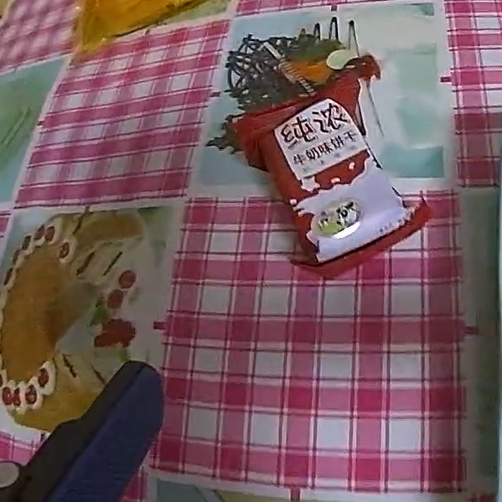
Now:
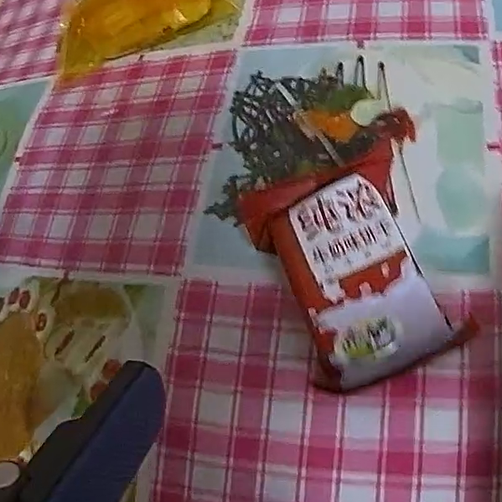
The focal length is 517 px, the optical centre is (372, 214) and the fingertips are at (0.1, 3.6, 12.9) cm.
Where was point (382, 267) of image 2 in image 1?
[348, 163]
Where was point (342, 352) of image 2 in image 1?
[318, 230]
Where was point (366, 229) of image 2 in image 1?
[336, 137]
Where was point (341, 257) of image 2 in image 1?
[316, 159]
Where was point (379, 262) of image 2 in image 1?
[346, 160]
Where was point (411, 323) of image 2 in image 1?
[374, 204]
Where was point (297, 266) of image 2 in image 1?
[280, 170]
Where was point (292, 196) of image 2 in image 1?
[276, 119]
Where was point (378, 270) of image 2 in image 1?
[345, 165]
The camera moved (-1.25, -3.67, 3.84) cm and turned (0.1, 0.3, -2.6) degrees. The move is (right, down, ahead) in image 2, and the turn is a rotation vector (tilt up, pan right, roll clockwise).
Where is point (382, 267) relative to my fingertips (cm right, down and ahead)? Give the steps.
Same point in image 1: (348, 163)
Lens distortion: small
Corrected for the turn = (348, 163) rotated by (-0.1, -0.3, 2.6) degrees = (348, 163)
Shift in y = 163 − 267 = -104 px
Pixels from centre = 163 − 214 = -51 px
Depth = (focal length × move down − pixels from centre × move ahead) ÷ shift = (517 × (-3.67) − (-51) × 3.84) ÷ (-104) = (-1897.39 − (-195.84)) ÷ (-104) = -1701.55 ÷ (-104) = 16.4 cm
Right of the camera = (x − centre x) × depth ÷ focal length = (382 − 372) × 16.4 ÷ 517 = 0.3 cm
Down from the camera = (y − centre y) × depth ÷ focal length = (267 − 214) × 16.4 ÷ 517 = 1.7 cm
From the fingertips = (right, down, depth) − fingertips = (0.3, 1.7, 16.4) − (0.1, 3.6, 12.9) = (0.2, -1.9, 3.5) cm
Between the fingers? no
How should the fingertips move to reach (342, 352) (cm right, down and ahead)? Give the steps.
Same point in image 1: (318, 230)
Lens distortion: small
Corrected for the turn = (318, 230) rotated by (-0.1, -0.3, 2.6) degrees = (315, 228)
Shift in y = 228 − 352 = -124 px
Pixels from centre = 228 − 214 = 14 px
Depth = (focal length × move down − pixels from centre × move ahead) ÷ shift = (517 × (-3.67) − 14 × 3.84) ÷ (-124) = (-1897.39 − 53.76) ÷ (-124) = -1951.15 ÷ (-124) = 15.7 cm
Right of the camera = (x − centre x) × depth ÷ focal length = (342 − 372) × 15.7 ÷ 517 = -0.9 cm
Down from the camera = (y − centre y) × depth ÷ focal length = (352 − 214) × 15.7 ÷ 517 = 4.2 cm
From the fingertips = (right, down, depth) − fingertips = (-0.9, 4.2, 15.7) − (0.1, 3.6, 12.9) = (-1.0, 0.6, 2.8) cm
Between the fingers? no
